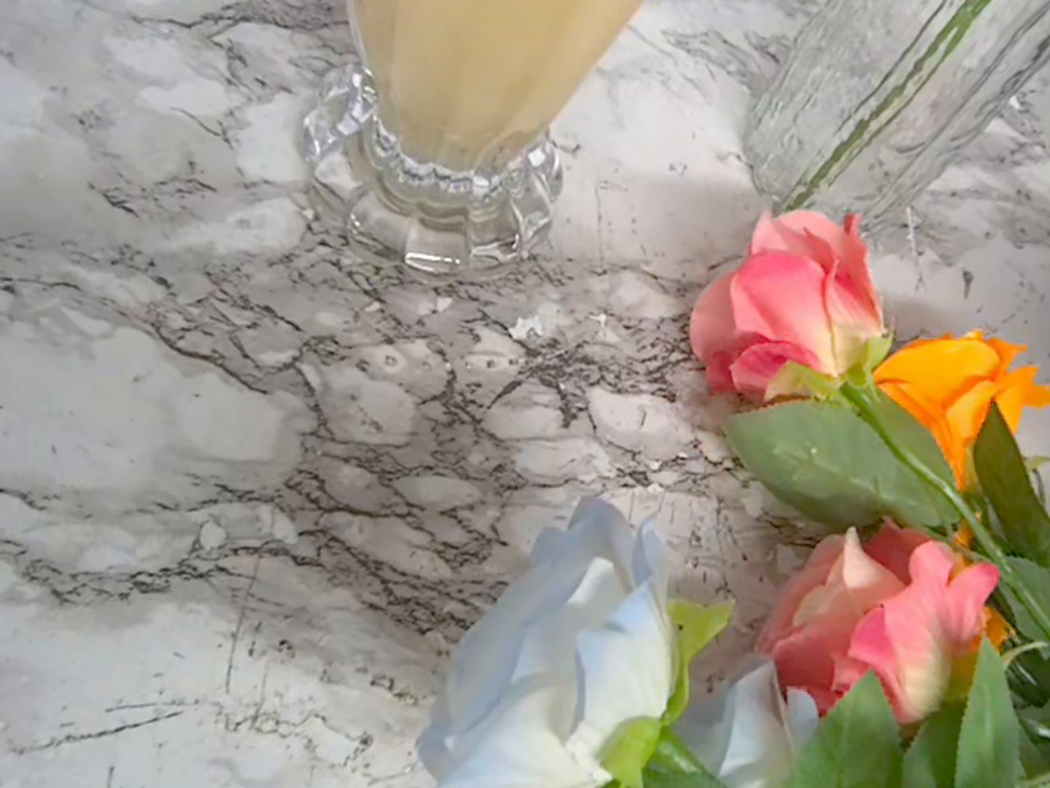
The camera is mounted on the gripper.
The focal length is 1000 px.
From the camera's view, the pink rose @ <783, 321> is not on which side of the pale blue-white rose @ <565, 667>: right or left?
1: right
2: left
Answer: 2
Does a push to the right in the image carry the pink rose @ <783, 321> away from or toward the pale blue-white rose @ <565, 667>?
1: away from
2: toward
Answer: 1
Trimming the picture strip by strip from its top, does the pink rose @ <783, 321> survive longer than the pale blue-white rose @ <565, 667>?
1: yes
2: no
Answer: 2
